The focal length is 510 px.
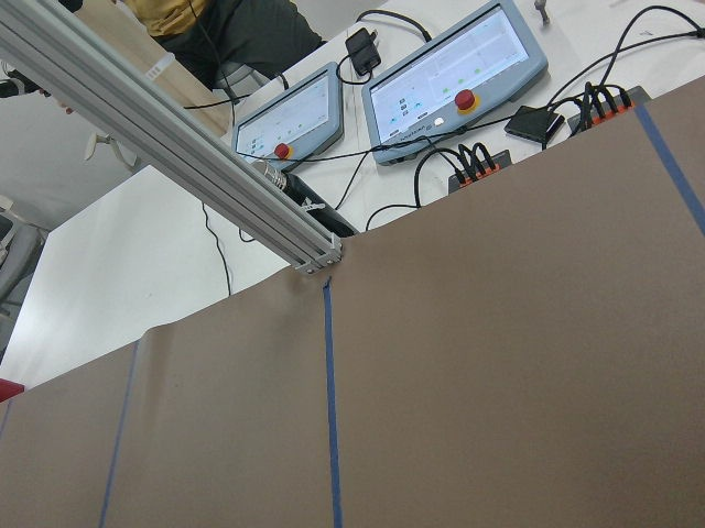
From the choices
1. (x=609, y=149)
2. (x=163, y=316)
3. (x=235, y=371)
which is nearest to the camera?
(x=609, y=149)

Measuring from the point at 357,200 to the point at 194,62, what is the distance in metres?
0.94

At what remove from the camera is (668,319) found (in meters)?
0.42

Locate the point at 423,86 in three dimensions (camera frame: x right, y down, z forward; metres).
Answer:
(0.117, -0.297, 0.858)

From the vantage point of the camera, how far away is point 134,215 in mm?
1349

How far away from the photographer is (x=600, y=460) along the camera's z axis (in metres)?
0.40

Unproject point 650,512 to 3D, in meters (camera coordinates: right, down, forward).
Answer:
(0.214, 0.181, 0.366)

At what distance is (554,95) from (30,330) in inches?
55.56

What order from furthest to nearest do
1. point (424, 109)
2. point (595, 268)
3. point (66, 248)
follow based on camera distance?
point (66, 248), point (424, 109), point (595, 268)

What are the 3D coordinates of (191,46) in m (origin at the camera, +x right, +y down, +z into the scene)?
(-0.470, -0.624, 1.470)

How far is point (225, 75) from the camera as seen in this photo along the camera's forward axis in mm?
1542

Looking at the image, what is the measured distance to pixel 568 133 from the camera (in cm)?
67.9

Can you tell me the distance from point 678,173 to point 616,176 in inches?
2.06

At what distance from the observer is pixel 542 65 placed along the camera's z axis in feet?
2.39

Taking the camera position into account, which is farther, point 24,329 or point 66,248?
point 66,248

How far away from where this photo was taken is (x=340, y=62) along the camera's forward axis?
3.503 ft

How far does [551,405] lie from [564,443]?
0.109 feet

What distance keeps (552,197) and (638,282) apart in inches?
5.09

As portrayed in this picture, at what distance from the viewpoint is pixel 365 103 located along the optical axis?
933mm

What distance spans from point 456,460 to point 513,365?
0.10 metres

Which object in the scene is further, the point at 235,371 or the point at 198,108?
the point at 198,108

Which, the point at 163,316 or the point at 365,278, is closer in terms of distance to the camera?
the point at 365,278

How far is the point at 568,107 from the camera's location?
699 millimetres
